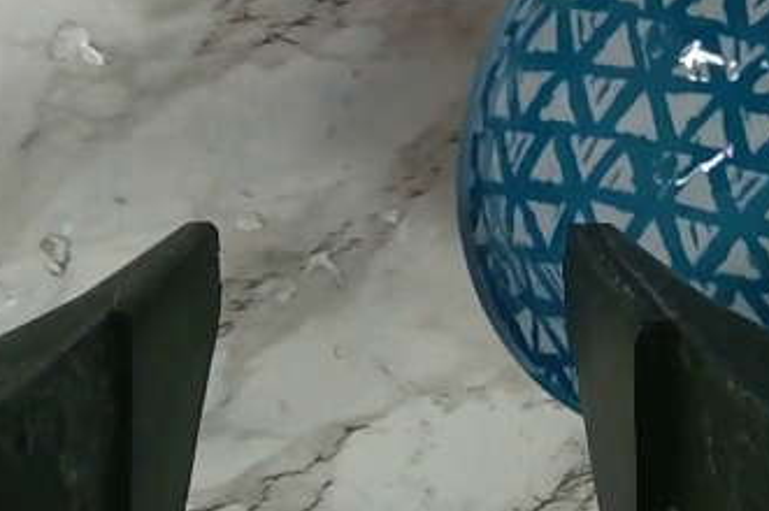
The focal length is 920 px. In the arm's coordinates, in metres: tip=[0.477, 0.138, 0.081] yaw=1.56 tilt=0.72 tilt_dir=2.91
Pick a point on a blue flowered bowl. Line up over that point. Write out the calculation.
Blue flowered bowl: at (763, 68)
Spot straight below the gripper: (347, 157)
Error right in the image ≈ 0.093 m
Error up in the image ≈ 0.020 m
Image right, in the arm's axes = (cos(yaw), sin(yaw)) = (cos(1.56), sin(1.56)) = (0.011, 1.000)
Image up, in the arm's axes = (-sin(yaw), cos(yaw)) = (-1.000, 0.011)
Move = error right × image right + error up × image up = 0.093 × (0.011, 1.000) + 0.020 × (-1.000, 0.011) = (-0.019, 0.093) m
Target = tip + move = (0.477, 0.138) + (-0.019, 0.093) = (0.458, 0.231) m
Distance to move = √((-0.019)² + 0.093²) = 0.095 m
Already lined up (within 0.02 m)? 0.095 ≥ 0.02, so no
